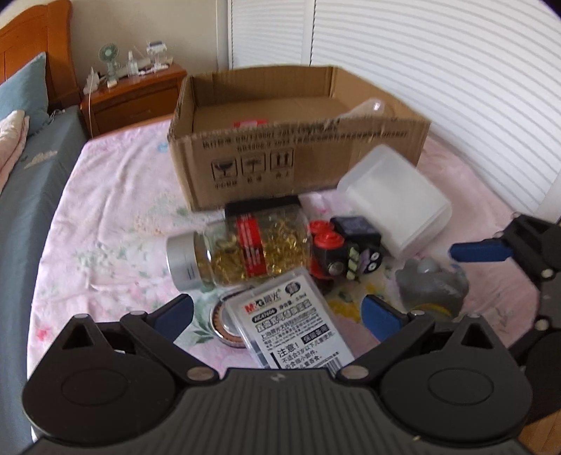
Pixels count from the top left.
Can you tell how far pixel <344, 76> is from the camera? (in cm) 36.1 cm
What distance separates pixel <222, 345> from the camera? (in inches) 6.1 in
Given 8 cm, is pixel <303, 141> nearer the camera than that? No
